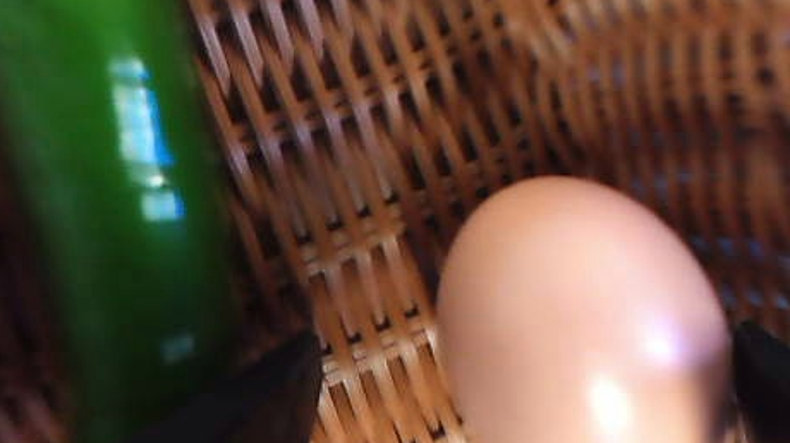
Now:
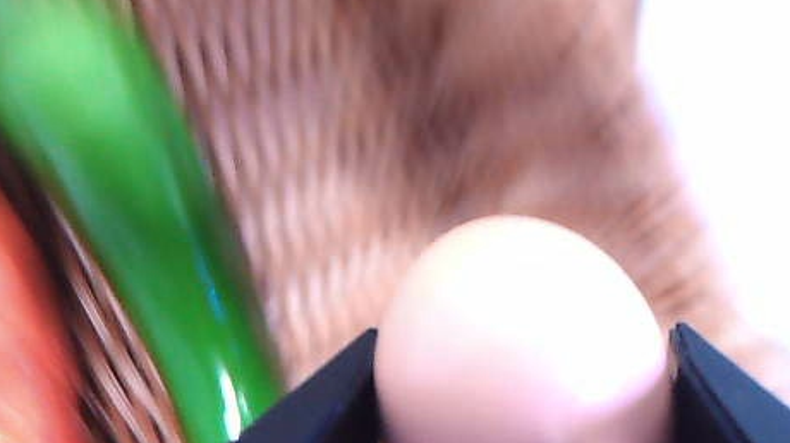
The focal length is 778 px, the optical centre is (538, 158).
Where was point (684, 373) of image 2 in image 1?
on the gripper
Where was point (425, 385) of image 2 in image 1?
moved
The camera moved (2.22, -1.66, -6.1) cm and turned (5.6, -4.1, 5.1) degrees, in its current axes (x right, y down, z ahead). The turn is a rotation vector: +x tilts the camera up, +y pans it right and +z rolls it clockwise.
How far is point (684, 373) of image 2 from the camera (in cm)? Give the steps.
In image 1: it moves with the camera, so can't triangulate
Estimated depth ~ 10.0 cm
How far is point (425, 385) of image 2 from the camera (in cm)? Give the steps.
In image 1: it moved, so can't triangulate
Estimated depth ~ 9.3 cm
